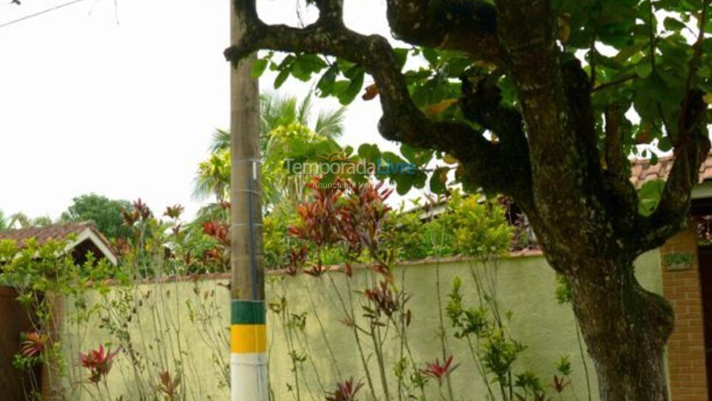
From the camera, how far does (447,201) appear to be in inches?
335

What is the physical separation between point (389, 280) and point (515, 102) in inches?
155

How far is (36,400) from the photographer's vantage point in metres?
10.7

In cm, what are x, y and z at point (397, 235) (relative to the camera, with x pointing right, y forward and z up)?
(39, 816, -33)

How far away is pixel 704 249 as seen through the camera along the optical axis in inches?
298

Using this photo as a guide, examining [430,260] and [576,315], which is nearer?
[576,315]

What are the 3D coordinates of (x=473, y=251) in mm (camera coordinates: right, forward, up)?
(1055, 7798, -457)

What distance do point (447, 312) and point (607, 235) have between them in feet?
14.6

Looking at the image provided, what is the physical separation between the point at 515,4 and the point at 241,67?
473cm

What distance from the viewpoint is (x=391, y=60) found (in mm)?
3723

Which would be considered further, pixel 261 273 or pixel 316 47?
pixel 261 273

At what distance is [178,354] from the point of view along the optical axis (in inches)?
377

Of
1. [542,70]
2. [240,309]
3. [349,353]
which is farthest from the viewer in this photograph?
[349,353]

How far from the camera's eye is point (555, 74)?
3.28 metres

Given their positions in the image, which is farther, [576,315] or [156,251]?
[156,251]

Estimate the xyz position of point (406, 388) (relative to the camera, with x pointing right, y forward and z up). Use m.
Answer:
(0.48, 8.14, -1.76)

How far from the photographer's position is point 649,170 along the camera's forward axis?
8.12 meters

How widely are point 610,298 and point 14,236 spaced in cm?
1127

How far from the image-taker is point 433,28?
133 inches

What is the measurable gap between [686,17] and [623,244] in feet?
3.42

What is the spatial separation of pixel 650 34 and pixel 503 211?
4.58 m

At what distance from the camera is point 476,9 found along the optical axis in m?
3.45

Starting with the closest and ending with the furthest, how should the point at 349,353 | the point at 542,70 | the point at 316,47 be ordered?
the point at 542,70, the point at 316,47, the point at 349,353
